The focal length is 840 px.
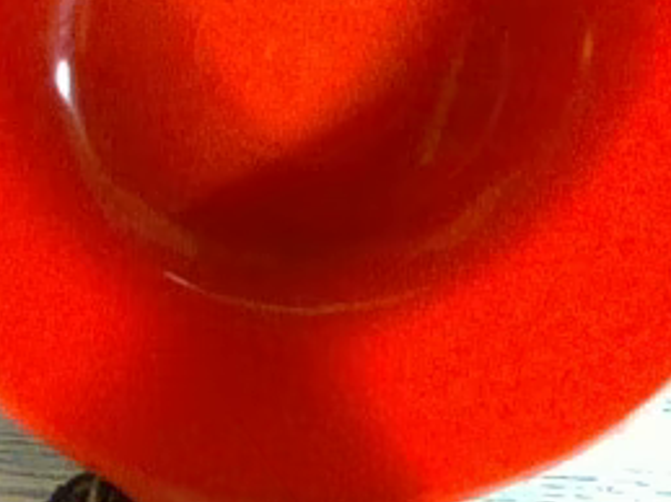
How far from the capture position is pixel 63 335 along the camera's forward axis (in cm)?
8.0

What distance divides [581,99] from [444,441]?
3.6cm

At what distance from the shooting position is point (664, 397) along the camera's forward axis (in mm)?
99

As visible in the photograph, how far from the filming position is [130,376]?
0.081 metres

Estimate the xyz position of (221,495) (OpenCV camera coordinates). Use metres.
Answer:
(-0.011, 0.024, 0.082)

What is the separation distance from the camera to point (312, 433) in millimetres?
84

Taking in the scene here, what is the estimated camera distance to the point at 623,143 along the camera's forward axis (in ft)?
0.275

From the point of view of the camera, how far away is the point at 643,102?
0.083 m

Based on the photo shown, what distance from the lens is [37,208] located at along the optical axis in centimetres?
7.7

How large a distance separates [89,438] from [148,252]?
0.019 m

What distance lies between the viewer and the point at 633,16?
7.9 cm

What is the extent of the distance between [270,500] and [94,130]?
0.040 m

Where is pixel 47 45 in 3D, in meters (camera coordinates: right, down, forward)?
(-0.026, -0.019, 0.074)

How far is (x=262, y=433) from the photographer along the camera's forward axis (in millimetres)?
83

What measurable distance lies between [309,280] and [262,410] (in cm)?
1.4

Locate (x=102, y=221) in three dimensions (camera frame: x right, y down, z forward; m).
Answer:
(-0.023, -0.003, 0.080)

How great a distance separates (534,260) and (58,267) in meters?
0.047
